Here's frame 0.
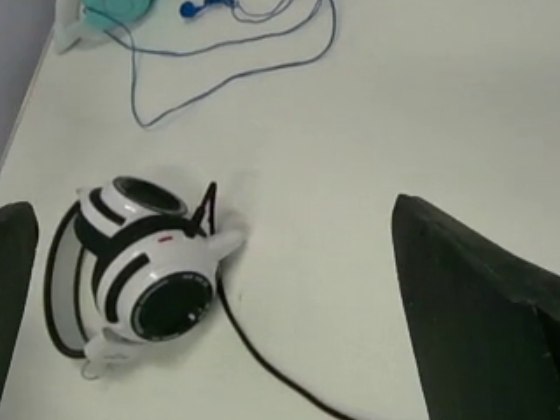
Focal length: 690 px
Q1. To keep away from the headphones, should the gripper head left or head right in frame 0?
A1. Right.

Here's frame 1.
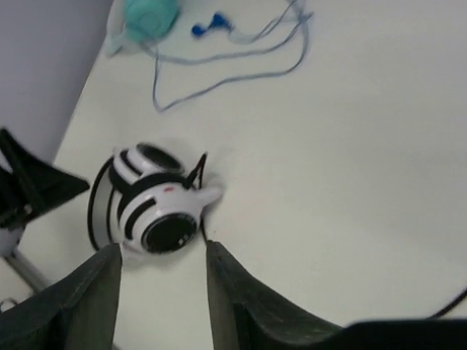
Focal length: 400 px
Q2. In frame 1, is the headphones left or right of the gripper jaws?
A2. Left.

